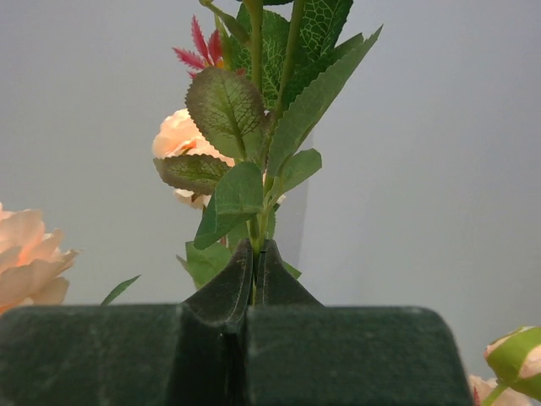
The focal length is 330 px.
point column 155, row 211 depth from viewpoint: 48.5 cm
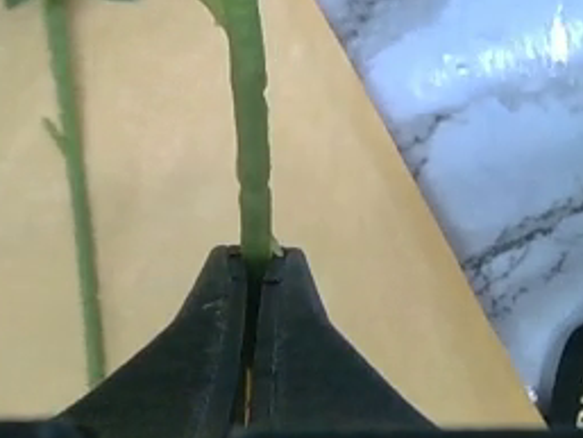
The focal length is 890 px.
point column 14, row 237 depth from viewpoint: 31.3 cm
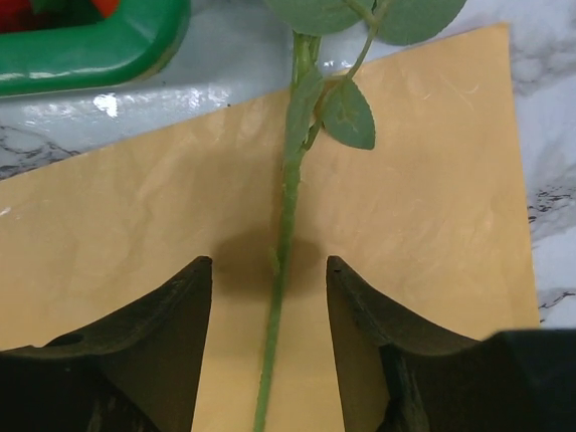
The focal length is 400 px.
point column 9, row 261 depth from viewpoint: 15.1 cm
